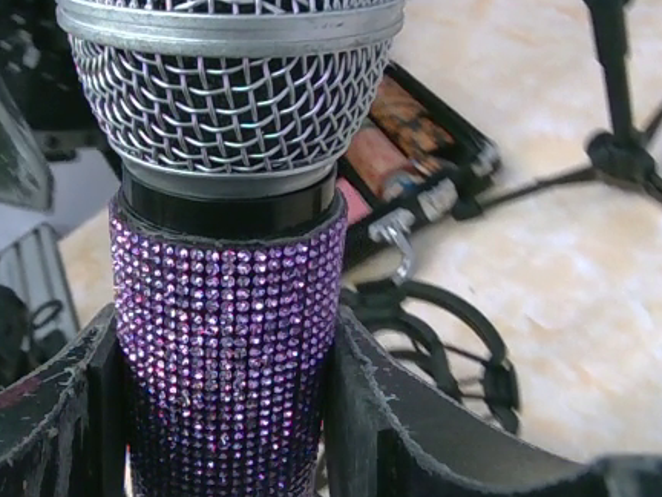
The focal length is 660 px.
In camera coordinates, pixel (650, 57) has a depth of 23 inches.
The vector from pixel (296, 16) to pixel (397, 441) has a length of 2 inches.
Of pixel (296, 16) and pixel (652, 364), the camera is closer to pixel (296, 16).
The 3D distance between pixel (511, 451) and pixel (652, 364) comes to 15 inches.
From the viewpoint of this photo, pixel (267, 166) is 4 inches away.
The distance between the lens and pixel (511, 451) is 3 inches.
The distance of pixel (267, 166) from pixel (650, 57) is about 23 inches.
